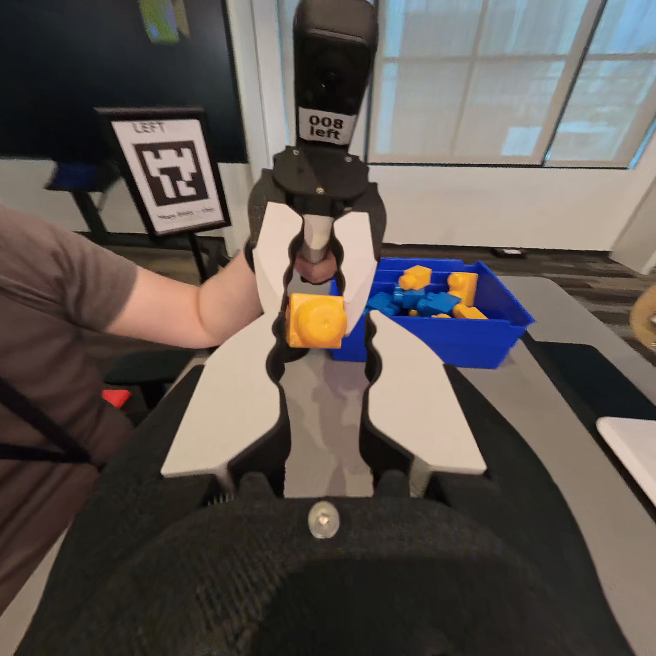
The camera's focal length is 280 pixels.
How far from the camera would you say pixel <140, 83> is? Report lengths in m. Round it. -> about 1.12 metres
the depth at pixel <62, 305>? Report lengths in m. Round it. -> about 0.34 metres
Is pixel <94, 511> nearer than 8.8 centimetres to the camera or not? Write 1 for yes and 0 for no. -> 1
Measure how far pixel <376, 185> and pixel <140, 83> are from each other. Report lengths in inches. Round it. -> about 59 inches
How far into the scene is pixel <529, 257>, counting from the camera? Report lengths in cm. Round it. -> about 274 centimetres
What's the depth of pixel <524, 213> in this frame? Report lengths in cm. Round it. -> about 261 centimetres
